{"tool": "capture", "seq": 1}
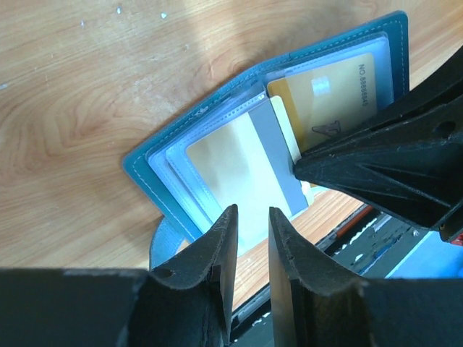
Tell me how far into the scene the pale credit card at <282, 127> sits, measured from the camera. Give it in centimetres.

16.4 cm

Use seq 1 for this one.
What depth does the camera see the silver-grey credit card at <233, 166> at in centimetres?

16.4 cm

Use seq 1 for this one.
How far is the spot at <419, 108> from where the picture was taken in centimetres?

13.6 cm

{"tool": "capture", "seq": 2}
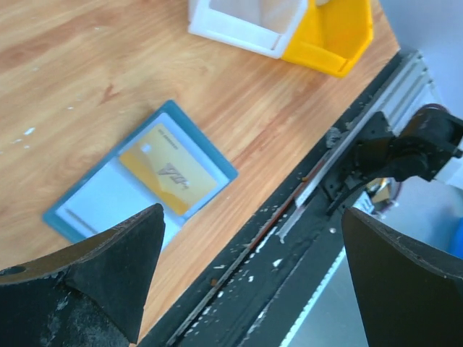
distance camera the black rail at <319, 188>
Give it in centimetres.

45.0 cm

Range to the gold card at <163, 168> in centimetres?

31.2 cm

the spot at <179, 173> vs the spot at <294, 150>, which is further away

the spot at <294, 150>

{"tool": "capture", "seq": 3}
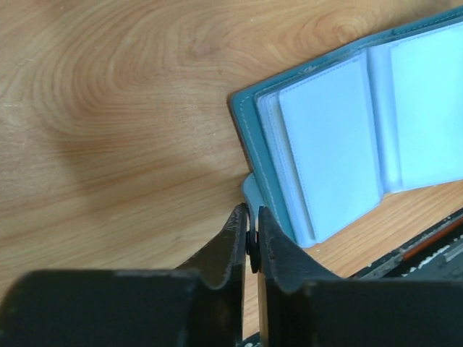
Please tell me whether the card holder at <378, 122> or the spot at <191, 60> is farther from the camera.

the card holder at <378, 122>

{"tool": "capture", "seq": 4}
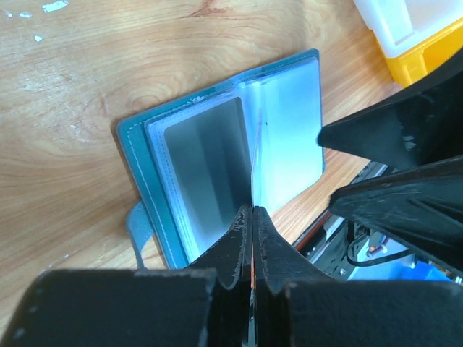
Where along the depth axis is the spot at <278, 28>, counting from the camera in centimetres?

20.5 cm

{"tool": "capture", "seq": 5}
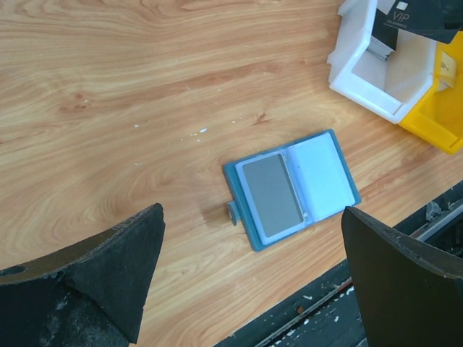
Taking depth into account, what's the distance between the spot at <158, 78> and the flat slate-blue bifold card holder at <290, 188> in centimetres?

19.2 cm

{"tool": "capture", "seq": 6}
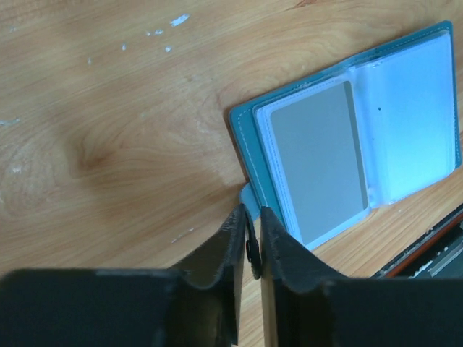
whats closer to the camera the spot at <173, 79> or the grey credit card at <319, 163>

the spot at <173, 79>

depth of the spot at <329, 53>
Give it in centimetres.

17.2 cm

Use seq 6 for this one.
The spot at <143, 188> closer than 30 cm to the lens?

yep

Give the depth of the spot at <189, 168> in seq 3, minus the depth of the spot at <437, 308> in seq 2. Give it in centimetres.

8.0 cm

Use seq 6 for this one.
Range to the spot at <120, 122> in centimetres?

14.0 cm

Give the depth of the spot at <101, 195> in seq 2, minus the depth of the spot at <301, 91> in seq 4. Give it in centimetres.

7.3 cm

